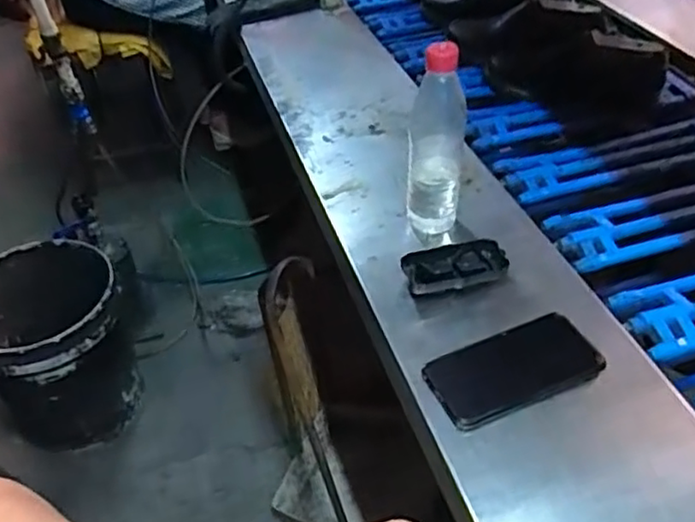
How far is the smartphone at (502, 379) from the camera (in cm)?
62.7
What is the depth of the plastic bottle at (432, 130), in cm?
72.3
